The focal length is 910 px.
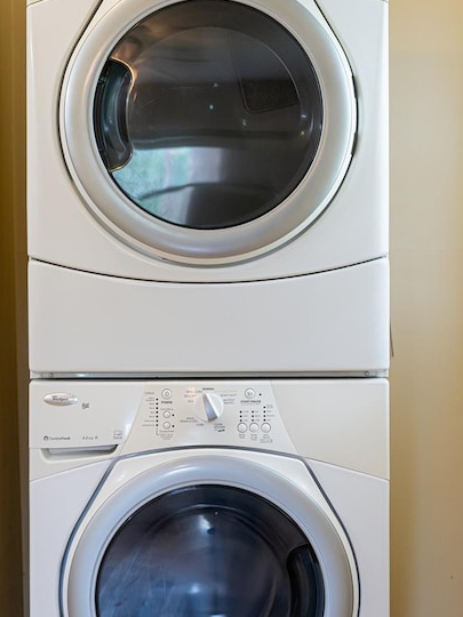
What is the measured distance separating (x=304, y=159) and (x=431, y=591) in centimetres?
114

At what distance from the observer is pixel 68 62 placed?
61.2 inches

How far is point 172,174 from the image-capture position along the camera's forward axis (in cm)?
154

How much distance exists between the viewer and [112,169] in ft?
5.07

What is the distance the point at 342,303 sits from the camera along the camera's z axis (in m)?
1.57

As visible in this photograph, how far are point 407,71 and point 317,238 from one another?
0.80 m

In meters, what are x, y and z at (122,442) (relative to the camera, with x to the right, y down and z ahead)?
(-0.18, 0.23, 1.52)

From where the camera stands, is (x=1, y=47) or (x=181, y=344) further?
(x=1, y=47)

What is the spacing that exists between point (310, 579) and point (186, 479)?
27 cm

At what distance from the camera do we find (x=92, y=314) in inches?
61.1

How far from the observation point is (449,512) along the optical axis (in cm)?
215

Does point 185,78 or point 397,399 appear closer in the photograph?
point 185,78

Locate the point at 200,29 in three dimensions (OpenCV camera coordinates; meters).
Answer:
(-0.05, -0.47, 1.56)

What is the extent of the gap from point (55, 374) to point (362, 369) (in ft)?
1.74

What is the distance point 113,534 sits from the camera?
149cm

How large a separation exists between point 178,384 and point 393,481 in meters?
0.81

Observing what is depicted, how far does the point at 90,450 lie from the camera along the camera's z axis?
5.03ft

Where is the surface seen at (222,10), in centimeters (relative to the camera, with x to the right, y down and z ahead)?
(-2, -50, 156)

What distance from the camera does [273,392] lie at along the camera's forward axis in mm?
1546

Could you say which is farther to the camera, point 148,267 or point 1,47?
point 1,47

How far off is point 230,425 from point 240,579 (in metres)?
0.26
